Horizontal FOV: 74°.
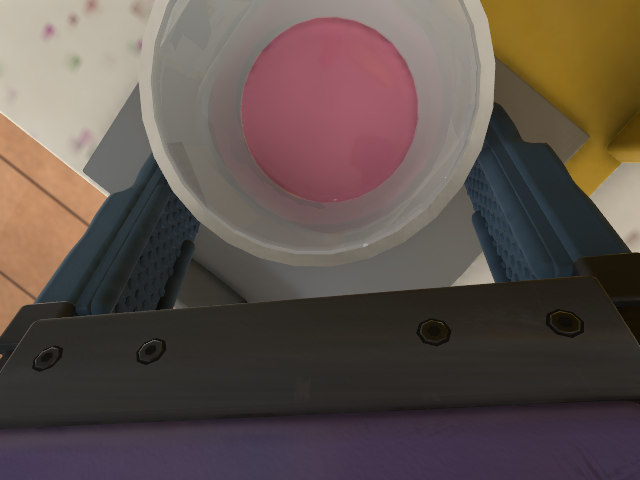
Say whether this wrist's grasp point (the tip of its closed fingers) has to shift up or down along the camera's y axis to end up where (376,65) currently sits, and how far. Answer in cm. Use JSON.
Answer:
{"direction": "up", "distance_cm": 3.8}

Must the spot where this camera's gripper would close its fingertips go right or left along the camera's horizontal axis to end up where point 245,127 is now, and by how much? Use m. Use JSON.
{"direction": "left", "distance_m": 0.032}

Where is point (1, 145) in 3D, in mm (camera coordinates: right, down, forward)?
(-901, -267, 1207)

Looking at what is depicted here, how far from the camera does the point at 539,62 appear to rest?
23.1 cm

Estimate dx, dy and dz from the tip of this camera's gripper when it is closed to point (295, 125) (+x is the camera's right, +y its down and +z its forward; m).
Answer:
(-0.011, -0.017, 0.019)

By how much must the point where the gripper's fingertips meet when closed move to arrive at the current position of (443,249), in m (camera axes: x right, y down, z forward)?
(0.071, 0.034, 0.099)

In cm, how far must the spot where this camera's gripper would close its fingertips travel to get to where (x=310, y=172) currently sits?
2.2

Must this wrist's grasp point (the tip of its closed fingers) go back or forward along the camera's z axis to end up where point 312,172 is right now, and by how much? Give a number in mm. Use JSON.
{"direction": "forward", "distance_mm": 22}

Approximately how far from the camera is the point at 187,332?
68 mm

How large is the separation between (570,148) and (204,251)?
0.716 feet

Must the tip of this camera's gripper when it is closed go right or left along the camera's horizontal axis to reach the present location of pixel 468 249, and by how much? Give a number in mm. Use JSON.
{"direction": "right", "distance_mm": 85}

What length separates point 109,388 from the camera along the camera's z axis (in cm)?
6.3

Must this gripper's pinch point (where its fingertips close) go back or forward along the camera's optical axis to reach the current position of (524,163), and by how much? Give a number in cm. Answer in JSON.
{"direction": "back", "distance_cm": 4.6}

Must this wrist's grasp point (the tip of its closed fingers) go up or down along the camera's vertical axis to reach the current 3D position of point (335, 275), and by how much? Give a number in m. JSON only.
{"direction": "down", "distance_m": 0.050}

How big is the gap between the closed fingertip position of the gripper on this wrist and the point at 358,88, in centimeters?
3.5

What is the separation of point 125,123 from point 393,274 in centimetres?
18.4

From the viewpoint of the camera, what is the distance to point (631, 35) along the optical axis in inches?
8.82

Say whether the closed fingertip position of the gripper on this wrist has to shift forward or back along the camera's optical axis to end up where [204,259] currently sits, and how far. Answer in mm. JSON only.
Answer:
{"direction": "forward", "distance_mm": 115}

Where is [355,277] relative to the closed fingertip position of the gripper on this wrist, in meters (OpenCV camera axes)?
(0.020, 0.051, 0.108)
